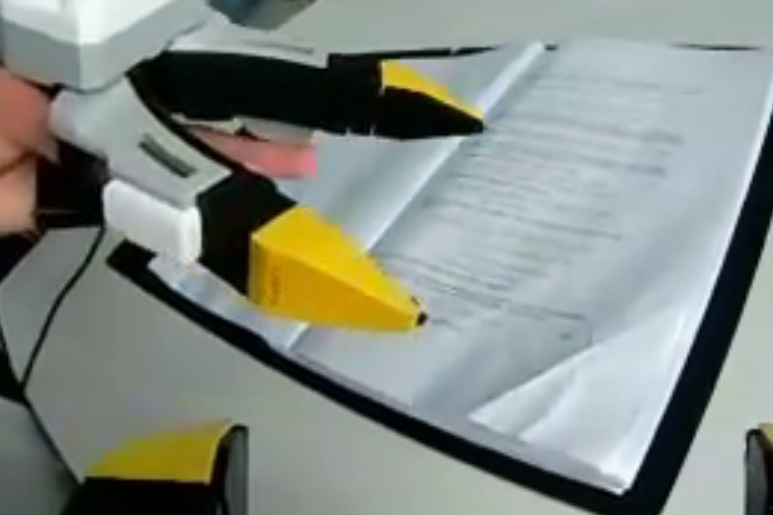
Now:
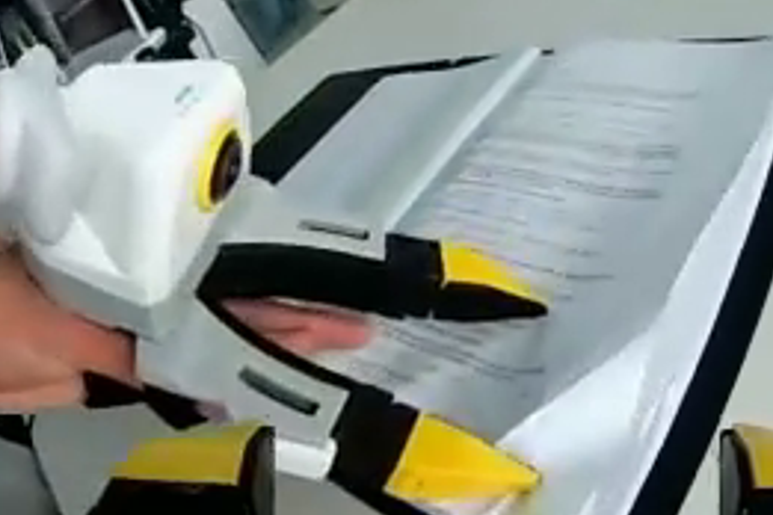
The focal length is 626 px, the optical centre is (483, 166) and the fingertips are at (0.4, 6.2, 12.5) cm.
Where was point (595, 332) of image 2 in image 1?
[608, 282]
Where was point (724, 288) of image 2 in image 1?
[721, 259]
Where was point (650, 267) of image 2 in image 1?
[656, 232]
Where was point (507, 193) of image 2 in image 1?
[521, 165]
